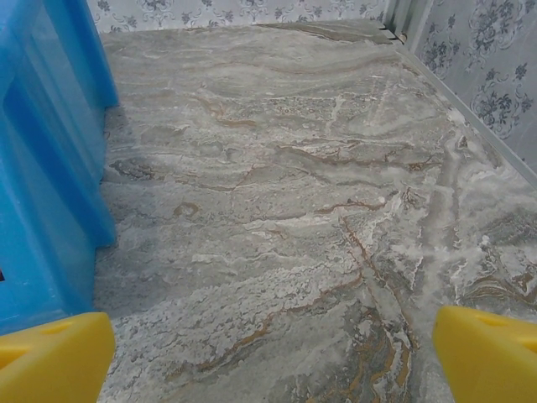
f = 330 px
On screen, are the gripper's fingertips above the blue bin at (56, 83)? No.
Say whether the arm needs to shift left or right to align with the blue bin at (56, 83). My answer: left.
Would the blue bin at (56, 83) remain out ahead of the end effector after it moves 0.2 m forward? No.
